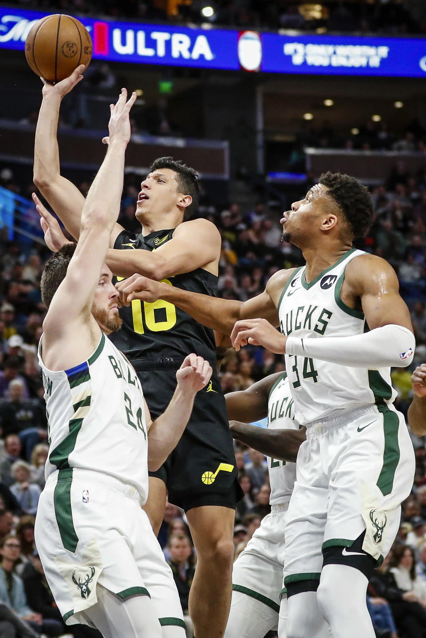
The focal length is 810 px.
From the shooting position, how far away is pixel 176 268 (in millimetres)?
4762

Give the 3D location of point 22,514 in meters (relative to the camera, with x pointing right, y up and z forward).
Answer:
(-2.08, -2.13, 8.89)

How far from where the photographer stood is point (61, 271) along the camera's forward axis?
381 cm

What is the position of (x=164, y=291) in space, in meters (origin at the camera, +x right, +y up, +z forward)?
(-0.26, 0.15, 4.46)

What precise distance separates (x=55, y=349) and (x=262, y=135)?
73.9ft

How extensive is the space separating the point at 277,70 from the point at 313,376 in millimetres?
21070

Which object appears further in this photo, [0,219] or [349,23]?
[349,23]

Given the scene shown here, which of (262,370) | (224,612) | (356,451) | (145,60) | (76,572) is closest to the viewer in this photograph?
(76,572)

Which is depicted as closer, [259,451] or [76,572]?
[76,572]

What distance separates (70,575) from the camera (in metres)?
3.29

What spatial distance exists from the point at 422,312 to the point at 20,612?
11.9 metres

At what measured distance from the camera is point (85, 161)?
811 inches

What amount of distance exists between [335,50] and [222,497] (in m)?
21.8

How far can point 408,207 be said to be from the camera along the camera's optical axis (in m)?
22.4

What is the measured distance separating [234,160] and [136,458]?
21.4m

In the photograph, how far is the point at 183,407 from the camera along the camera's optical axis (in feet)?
13.2

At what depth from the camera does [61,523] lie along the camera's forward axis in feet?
11.0

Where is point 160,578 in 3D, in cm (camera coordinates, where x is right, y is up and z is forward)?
(-22, -112, 349)

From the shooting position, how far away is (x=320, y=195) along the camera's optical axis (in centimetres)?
449

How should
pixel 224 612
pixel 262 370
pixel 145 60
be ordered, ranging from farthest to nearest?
pixel 145 60
pixel 262 370
pixel 224 612

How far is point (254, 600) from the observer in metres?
4.63

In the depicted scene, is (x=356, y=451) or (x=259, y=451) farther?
(x=259, y=451)

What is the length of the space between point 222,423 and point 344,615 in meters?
1.51
